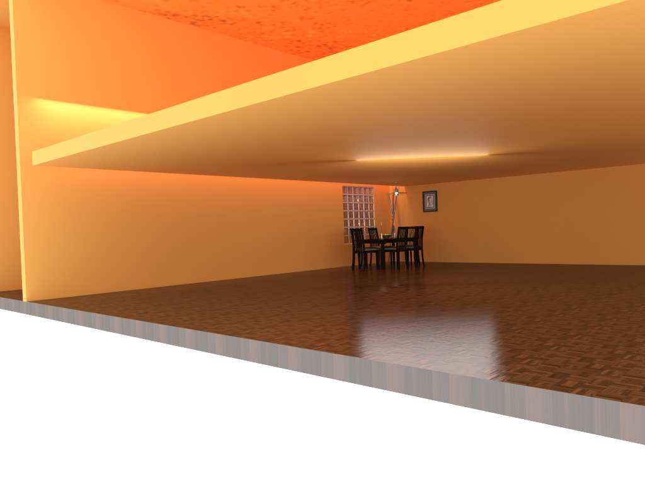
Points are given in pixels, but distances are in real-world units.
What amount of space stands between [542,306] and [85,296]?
580 centimetres

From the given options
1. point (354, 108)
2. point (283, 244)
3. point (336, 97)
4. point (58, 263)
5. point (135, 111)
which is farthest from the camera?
point (283, 244)

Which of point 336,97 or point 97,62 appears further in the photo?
point 97,62

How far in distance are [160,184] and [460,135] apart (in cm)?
489

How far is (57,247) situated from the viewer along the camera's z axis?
7.51 meters

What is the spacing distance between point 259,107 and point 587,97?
8.03 feet

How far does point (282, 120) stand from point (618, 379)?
122 inches

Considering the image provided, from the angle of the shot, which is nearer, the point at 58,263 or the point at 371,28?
the point at 58,263

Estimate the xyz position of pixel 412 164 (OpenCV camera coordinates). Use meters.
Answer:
(1.34, -1.15, 8.32)

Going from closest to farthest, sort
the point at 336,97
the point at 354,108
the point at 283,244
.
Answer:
the point at 336,97 < the point at 354,108 < the point at 283,244

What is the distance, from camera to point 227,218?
9597 millimetres

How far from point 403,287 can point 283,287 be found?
1.69m

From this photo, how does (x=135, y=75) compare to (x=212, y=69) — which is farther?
(x=212, y=69)

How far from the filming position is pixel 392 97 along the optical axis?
13.0 feet

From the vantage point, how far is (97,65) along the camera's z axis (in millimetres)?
7957

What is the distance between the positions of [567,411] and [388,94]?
2310 mm

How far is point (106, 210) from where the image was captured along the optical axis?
8027 mm

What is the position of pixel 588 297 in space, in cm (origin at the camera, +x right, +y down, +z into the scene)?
(276, 57, 579)

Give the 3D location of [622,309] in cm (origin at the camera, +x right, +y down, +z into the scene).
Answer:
(265, 59, 494)

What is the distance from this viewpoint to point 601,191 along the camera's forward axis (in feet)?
32.5

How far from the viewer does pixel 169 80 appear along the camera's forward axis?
28.9ft

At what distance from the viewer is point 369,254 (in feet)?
40.8

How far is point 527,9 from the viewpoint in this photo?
2.64 m
